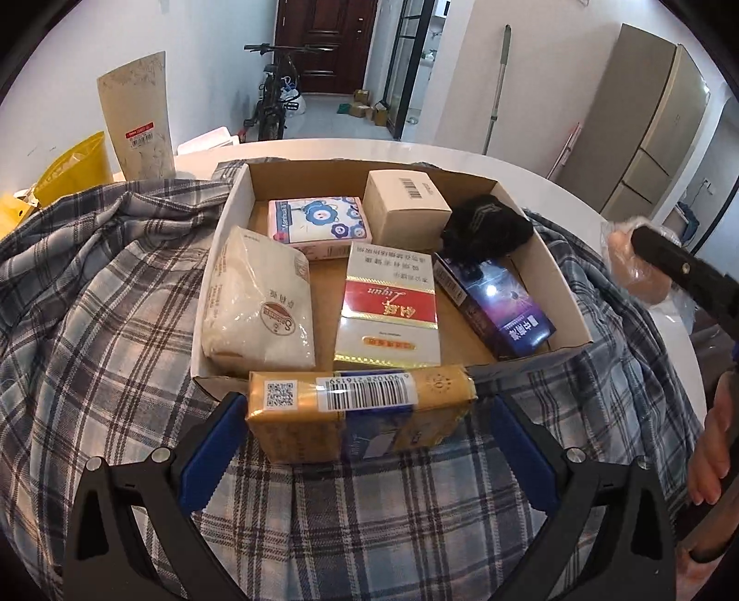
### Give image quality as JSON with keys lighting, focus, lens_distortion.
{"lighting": "bright indoor", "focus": "mostly sharp", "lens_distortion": "wide-angle, dark corners"}

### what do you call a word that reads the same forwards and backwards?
A palindrome

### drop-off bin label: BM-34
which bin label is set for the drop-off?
The drop-off bin label is BM-34.

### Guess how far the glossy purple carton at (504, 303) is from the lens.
17.8 centimetres

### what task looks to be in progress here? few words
Moving packaged items in or out of a box

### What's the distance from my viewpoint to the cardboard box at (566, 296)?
17.3 centimetres

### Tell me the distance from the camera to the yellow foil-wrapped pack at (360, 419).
9.2 centimetres

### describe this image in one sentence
A gripper holds a gold pack in front of an open cardboard box of small packaged items, on a table draped with plaid fabric in a home.

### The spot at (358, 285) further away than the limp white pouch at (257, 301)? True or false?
True

